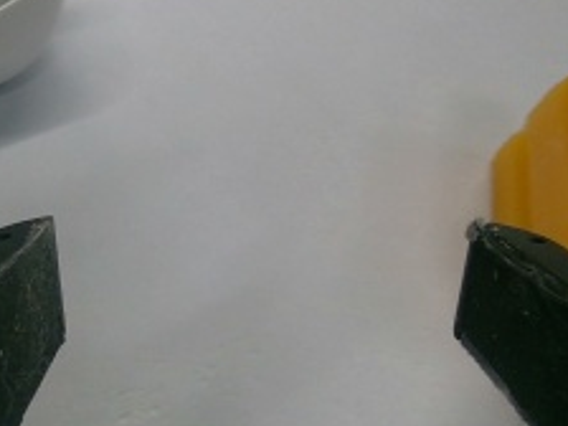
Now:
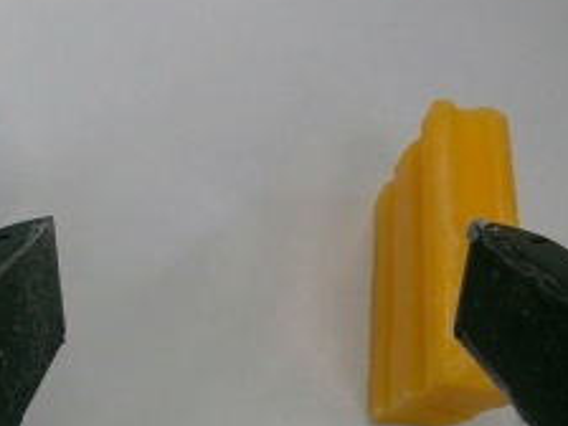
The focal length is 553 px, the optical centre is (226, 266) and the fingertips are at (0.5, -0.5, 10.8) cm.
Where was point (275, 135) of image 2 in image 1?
[392, 82]
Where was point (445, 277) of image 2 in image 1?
out of view
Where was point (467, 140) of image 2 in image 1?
out of view
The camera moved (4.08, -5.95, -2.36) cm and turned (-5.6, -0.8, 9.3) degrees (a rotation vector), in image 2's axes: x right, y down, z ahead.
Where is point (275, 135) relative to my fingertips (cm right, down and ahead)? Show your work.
Same point in image 1: (392, 82)
Lens distortion: small
With the camera's turn undone = (392, 82) rotated by (5.6, 0.8, -9.3) degrees = (370, -8)
Shift in y = -8 − 135 = -143 px
Pixels from centre = -8 − 266 = -274 px
Depth = (focal length × move down − pixels from centre × move ahead) / shift = (553 × (-5.95) − (-274) × (-2.36)) / (-143) = (-3290.35 − 646.64) / (-143) = -3936.99 / (-143) = 27.5 cm
Right of the camera = (x − centre x) × depth / focal length = (275 − 226) × 27.5 / 553 = 2.4 cm
Down from the camera = (y − centre y) × depth / focal length = (135 − 266) × 27.5 / 553 = -6.5 cm
Offset = (right, down, depth) − fingertips = (2.4, -6.5, 27.5) − (0.5, -0.5, 10.8) = (1.9, -6.0, 16.7) cm
If I closed now, would that point be between the fingertips? no
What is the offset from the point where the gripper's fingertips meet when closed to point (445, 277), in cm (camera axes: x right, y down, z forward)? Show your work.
Same point in image 1: out of view, so can't triangulate
Depth by eye ≈ 16.9 cm
Right of the camera = (x − centre x) × depth / focal length = (445 − 226) × 16.9 / 553 = 6.7 cm
Down from the camera = (y − centre y) × depth / focal length = (277 − 266) × 16.9 / 553 = 0.3 cm
Offset = (right, down, depth) − fingertips = (6.7, 0.3, 16.9) − (0.5, -0.5, 10.8) = (6.2, 0.8, 6.1) cm
If I closed now, would that point be between the fingertips? no
